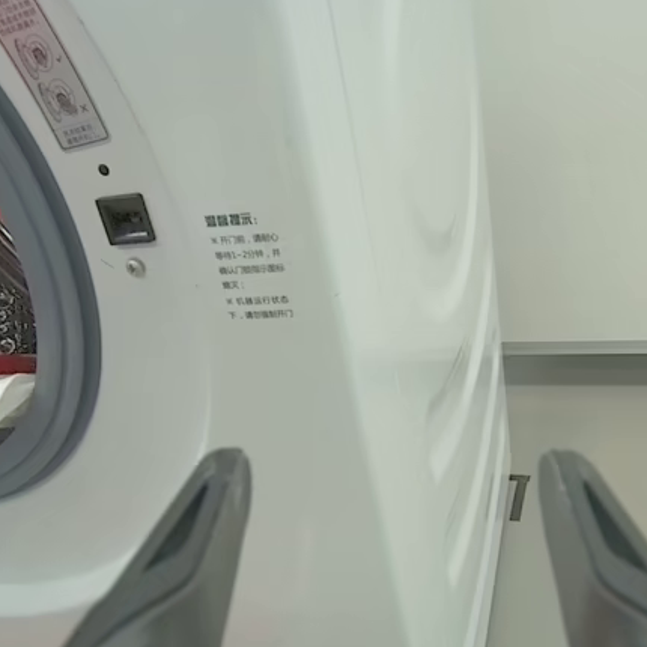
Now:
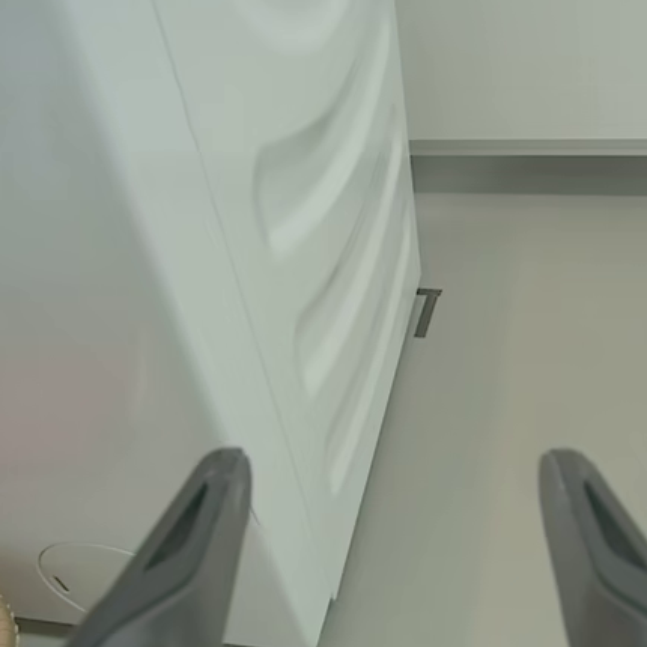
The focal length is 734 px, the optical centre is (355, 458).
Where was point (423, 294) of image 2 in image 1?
[514, 480]
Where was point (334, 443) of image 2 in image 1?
[465, 627]
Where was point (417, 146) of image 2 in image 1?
[507, 349]
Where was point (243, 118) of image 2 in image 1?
[422, 382]
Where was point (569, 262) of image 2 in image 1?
[645, 449]
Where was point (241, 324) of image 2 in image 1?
[419, 540]
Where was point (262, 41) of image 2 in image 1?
[431, 321]
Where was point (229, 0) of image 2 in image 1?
[418, 302]
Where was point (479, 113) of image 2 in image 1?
[556, 323]
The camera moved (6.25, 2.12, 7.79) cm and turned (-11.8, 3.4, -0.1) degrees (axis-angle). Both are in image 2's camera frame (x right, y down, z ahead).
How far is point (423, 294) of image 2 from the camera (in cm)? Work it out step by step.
In image 1: (514, 480)
Lens distortion: small
With the camera's turn undone = (514, 480) rotated by (11.8, -3.4, 0.1) degrees = (471, 328)
Disparity in x = 471 - 423 = 48 px
Pixels from centre = 471 - 355 = 116 px
Depth = (focal length · move right - pixels from centre · move ahead) / disparity = (734 · 6.25 - 116 · 7.79) / 48 = (4587.5 - 903.64) / 48 = 3683.86 / 48 = 76.7 cm
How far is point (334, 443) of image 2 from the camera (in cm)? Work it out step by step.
In image 1: (465, 627)
Lens distortion: small
With the camera's turn undone = (465, 627) rotated by (11.8, -3.4, 0.1) degrees = (418, 472)
Disparity in x = 418 - 334 = 84 px
Pixels from centre = 418 - 355 = 63 px
Depth = (focal length · move right - pixels from centre · move ahead) / disparity = (734 · 6.25 - 63 · 7.79) / 84 = (4587.5 - 490.77) / 84 = 4096.73 / 84 = 48.8 cm
